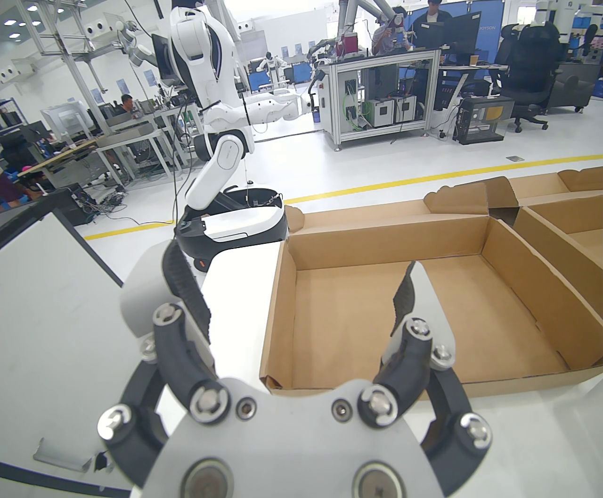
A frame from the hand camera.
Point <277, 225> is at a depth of 1.39 m.
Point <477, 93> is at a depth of 2.55 m.
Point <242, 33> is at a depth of 4.06 m.
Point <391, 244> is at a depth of 0.36 m.
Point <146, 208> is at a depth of 2.61 m.
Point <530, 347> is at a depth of 0.23 m.
